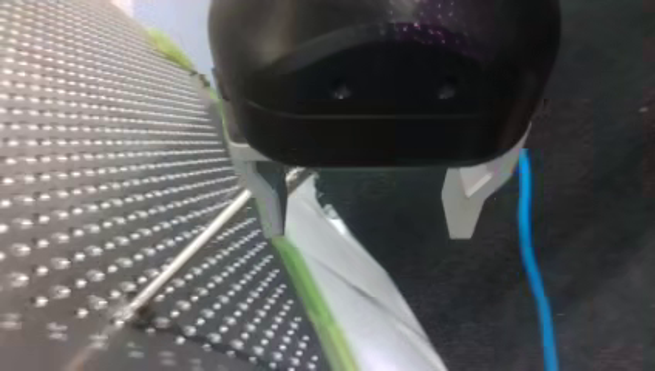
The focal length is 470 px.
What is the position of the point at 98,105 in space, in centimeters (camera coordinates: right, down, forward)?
(-20.9, -8.4, 41.9)

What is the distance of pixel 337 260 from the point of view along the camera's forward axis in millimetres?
673

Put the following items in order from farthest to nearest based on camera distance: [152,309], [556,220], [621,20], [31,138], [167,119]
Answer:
[621,20]
[556,220]
[167,119]
[31,138]
[152,309]

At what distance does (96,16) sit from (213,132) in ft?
0.686

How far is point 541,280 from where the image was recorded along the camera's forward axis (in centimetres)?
70.1

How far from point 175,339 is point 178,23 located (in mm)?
821

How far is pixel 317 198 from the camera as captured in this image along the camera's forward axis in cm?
98.6

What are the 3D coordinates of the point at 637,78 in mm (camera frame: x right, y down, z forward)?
(485, -195, 749)

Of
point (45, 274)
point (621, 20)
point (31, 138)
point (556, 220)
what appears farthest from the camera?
point (621, 20)

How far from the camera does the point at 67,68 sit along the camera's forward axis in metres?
0.425

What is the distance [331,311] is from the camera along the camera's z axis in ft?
1.602

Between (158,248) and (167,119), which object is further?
(167,119)

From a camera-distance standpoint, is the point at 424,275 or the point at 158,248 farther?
the point at 424,275

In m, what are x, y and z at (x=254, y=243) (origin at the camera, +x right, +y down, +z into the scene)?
(-0.077, 0.042, 0.460)

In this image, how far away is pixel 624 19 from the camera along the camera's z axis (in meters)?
0.798

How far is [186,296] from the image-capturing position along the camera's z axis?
0.308 meters

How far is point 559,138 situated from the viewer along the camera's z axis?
2.611 feet

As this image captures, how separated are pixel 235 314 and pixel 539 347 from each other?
48.1 centimetres

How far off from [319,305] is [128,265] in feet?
0.745

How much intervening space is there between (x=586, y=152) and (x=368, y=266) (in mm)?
399

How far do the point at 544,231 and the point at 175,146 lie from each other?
570mm

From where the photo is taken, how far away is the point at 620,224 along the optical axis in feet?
2.173

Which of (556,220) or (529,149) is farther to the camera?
(529,149)
